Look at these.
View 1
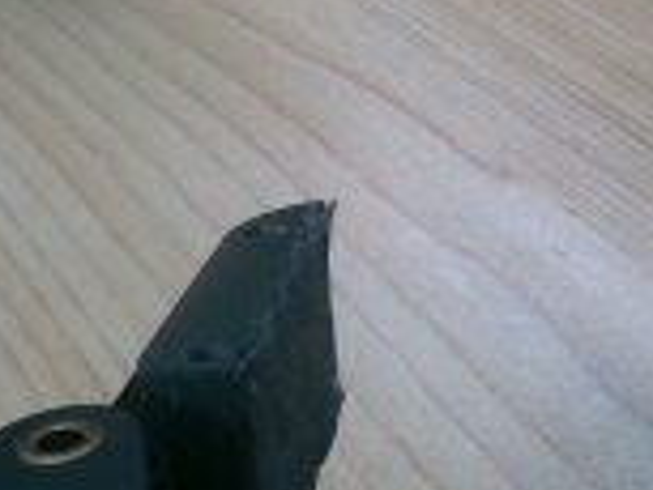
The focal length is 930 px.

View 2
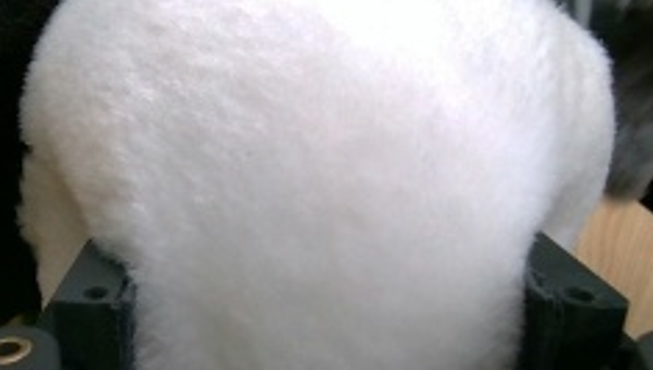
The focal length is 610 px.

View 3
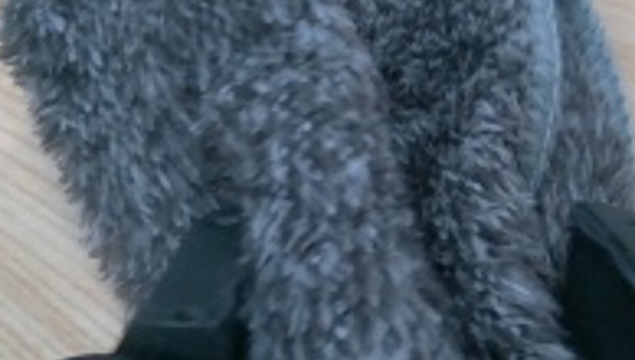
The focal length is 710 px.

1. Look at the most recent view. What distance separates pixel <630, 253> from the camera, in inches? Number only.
3.1
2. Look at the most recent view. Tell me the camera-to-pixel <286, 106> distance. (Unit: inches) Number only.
3.3
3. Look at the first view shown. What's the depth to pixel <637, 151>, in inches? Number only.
5.9
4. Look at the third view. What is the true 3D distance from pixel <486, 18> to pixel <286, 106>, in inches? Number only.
1.4
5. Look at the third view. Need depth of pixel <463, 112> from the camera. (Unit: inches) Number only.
3.8
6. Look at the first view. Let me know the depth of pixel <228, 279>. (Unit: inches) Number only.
3.4
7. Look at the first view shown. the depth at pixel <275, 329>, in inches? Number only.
3.1
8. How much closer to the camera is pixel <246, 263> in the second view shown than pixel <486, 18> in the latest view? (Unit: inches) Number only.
1.0
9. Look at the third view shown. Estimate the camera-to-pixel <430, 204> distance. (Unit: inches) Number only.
3.5
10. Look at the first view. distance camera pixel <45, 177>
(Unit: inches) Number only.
7.3
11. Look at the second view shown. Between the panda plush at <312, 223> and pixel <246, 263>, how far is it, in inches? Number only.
0.4
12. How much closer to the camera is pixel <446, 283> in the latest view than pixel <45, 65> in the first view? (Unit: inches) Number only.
4.6
